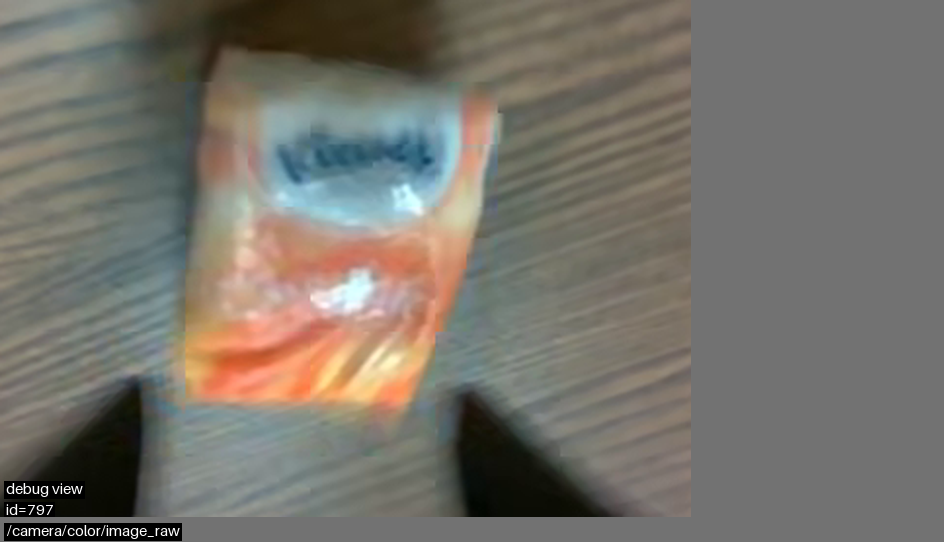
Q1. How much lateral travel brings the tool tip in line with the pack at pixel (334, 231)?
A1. Roughly 0.005m to the right for the pack at pixel (334, 231).

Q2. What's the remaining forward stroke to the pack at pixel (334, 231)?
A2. Around 0.018m to go.

